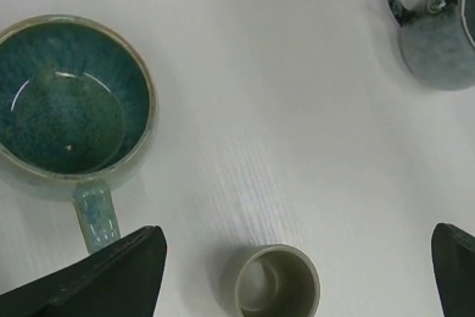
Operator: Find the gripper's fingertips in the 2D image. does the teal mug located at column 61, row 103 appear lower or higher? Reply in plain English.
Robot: The teal mug located at column 61, row 103 is higher in the 2D image.
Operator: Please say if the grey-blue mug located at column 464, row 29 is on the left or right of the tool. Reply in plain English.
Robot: Measured against the claw, the grey-blue mug located at column 464, row 29 lies right.
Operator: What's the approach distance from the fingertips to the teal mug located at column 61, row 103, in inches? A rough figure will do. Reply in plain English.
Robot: The gripper's remaining advance to be level with the teal mug located at column 61, row 103 is 6 inches.
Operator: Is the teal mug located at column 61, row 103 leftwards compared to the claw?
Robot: yes
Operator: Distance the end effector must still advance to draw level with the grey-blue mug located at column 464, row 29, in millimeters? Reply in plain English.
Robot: Along the tool axis, the grey-blue mug located at column 464, row 29 sits beyond the tool tip by 264 millimeters.
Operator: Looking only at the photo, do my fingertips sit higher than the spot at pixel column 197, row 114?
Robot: No.
